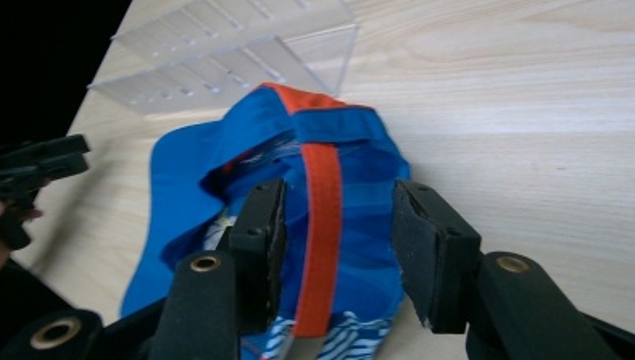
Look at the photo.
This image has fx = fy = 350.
Q1. Please tell me the depth of the orange back strap at pixel (319, 225) as seen from the camera. (Unit: m) No need to be exact. Leave out the unit.
A1. 0.13

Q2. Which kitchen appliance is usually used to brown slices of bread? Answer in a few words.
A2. A toaster

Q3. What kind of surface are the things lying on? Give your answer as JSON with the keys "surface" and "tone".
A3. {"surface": "a surface with a wood-grain look", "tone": "light"}

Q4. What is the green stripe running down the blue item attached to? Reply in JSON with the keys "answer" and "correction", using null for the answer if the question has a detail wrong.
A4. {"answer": null, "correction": "The stripe running down the blue item is orange, not green."}

Q5. At what distance from the camera does the surface at (556, 79) appear? (Unit: m) No need to be exact. Leave out the unit.
A5. 0.17

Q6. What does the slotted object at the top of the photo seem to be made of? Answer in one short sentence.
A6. It seems to be made of clear plastic.

Q7. Guess how far the surface at (514, 160) is from the lens. (Unit: m) No need to be exact. Leave out the unit.
A7. 0.16

